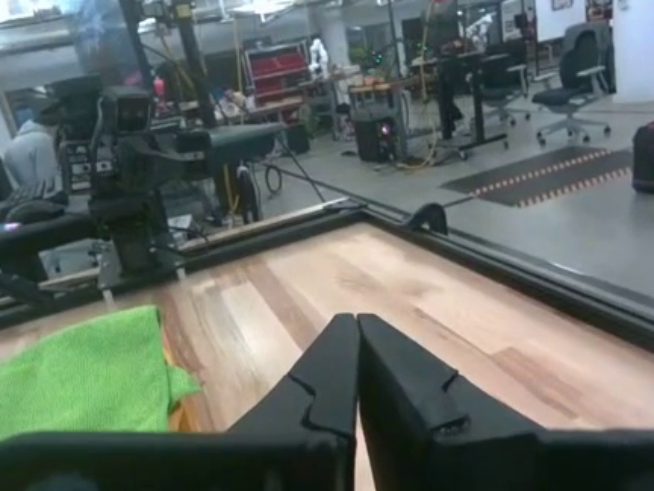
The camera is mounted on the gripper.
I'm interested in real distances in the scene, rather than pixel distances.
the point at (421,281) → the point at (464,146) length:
187.4 in
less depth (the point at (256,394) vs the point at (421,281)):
the point at (256,394)
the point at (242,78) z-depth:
187.7 in
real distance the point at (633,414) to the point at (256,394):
11.0 in
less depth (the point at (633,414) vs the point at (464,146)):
the point at (633,414)
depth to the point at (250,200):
64.4 in
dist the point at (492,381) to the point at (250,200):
52.5 in
